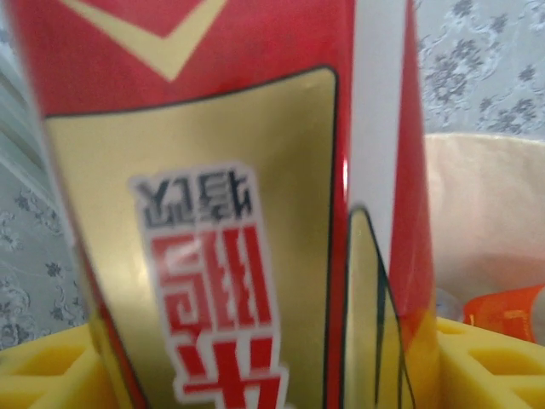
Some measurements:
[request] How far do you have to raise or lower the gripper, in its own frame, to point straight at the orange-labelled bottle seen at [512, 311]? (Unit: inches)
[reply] The gripper should go 3.0 in down.
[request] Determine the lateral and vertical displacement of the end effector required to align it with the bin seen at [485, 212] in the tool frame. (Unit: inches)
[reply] Move the gripper 5.1 in right and 0.9 in down.
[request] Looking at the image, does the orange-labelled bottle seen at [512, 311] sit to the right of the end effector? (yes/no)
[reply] yes
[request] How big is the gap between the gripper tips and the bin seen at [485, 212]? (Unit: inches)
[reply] It measures 7.1 in.
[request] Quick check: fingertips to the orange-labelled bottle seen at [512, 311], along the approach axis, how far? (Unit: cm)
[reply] Around 8.8 cm to go.
